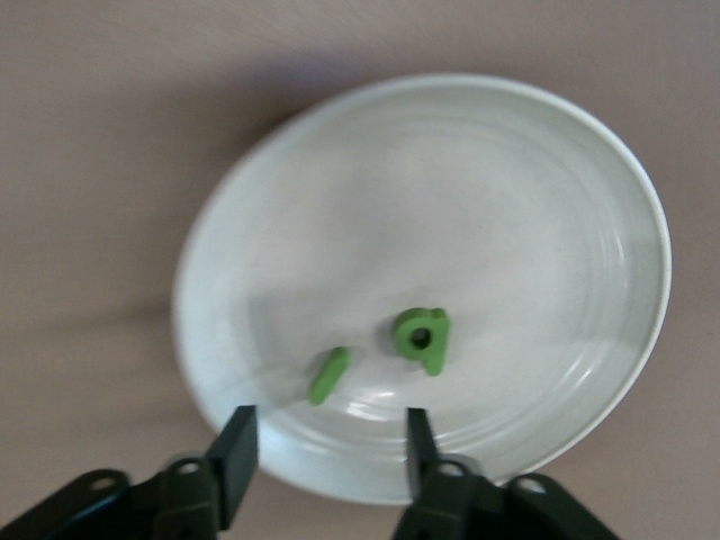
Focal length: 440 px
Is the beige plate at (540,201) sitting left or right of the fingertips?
Aligning the TCP with the beige plate requires a shift to the right.

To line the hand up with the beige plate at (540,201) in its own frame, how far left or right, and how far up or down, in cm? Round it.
Aligning the claw with the beige plate at (540,201) in the end effector's frame takes 8 cm right and 9 cm up.

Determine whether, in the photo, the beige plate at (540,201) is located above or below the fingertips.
The beige plate at (540,201) appears above the fingertips in the photo.

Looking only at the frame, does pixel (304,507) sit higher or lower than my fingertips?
In the frame, pixel (304,507) appears lower than the fingertips.

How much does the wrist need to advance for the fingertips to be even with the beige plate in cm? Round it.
The approach-axis offset between the TCP and the beige plate is 2 cm.

